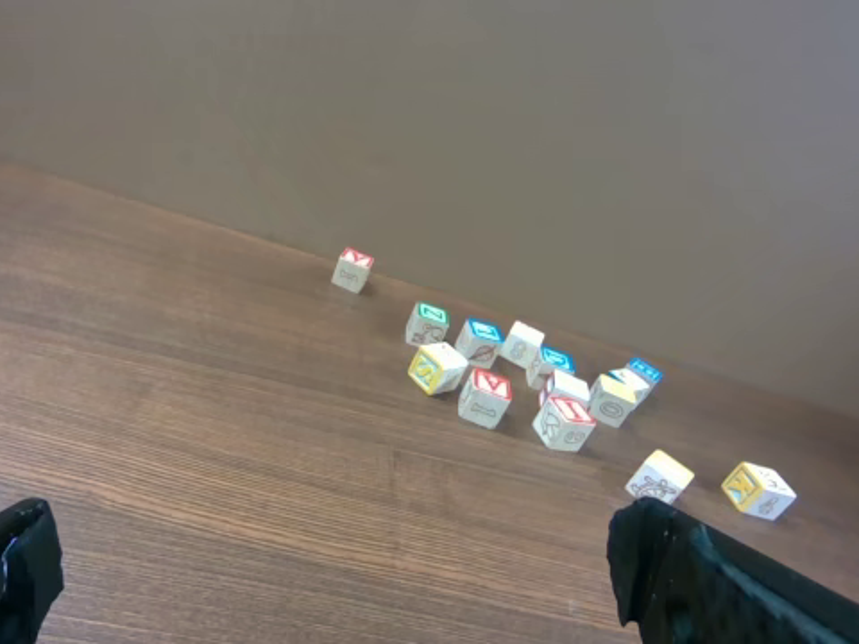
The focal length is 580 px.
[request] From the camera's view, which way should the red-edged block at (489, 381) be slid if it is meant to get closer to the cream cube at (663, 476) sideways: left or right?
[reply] right
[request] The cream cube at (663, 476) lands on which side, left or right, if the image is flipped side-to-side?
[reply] left
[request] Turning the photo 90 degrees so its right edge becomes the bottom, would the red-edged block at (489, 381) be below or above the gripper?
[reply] below
